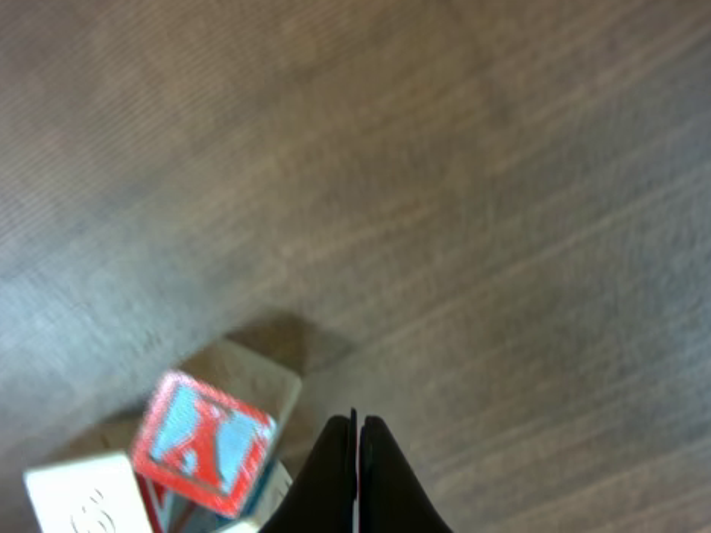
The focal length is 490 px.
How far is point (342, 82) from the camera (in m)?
0.137
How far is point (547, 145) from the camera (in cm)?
13.3
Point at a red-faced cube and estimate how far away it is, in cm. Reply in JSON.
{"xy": [204, 439], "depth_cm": 12.0}
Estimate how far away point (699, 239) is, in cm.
13.2
